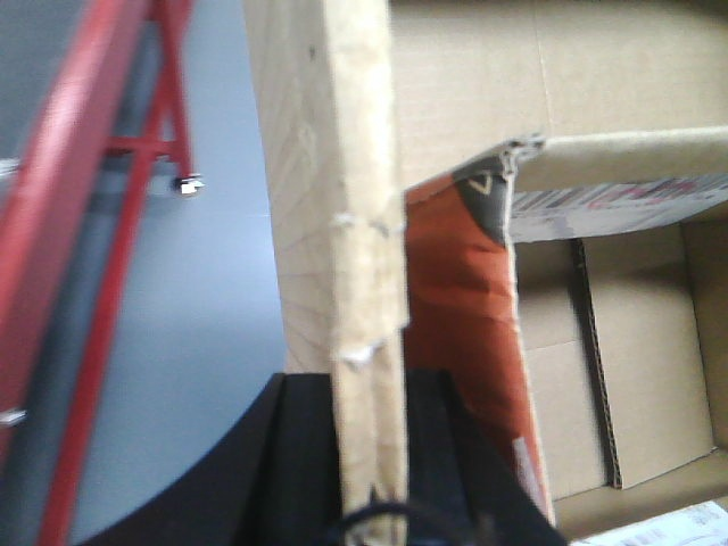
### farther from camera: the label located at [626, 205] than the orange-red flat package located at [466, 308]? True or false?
true

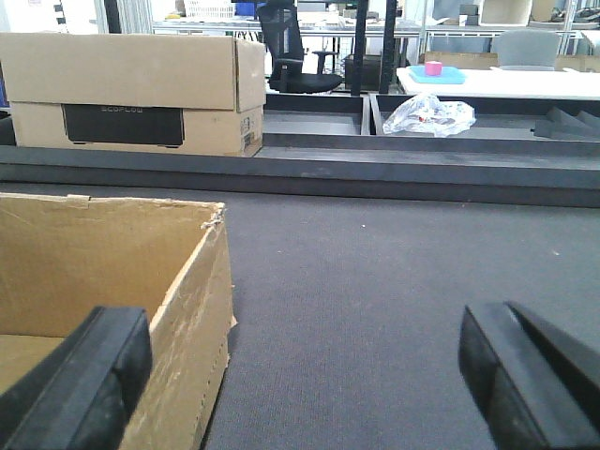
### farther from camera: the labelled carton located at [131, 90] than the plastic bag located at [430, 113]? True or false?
false

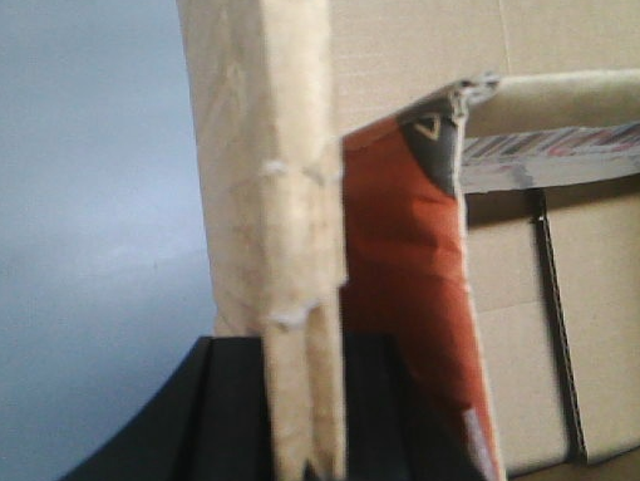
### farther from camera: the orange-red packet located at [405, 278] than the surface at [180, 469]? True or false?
true

